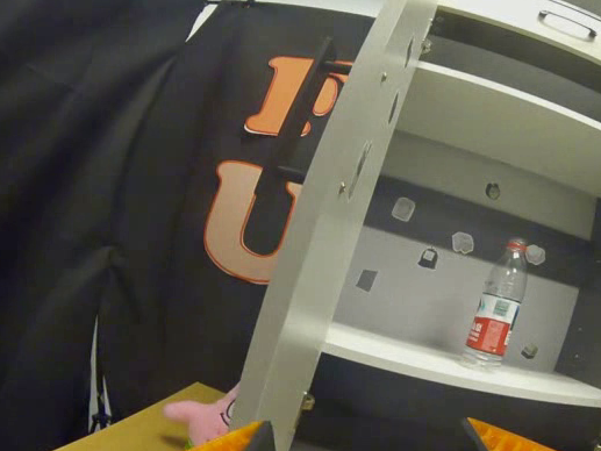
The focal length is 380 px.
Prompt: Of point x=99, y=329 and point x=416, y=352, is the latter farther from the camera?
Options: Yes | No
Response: No

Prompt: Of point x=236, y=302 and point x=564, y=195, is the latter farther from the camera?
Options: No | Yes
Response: No

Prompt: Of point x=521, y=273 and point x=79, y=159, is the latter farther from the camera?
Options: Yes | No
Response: Yes

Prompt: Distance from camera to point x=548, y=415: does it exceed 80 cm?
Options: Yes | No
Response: No

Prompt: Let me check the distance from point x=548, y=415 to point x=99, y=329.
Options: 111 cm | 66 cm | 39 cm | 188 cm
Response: 111 cm

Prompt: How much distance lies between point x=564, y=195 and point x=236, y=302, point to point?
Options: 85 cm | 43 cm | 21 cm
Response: 85 cm

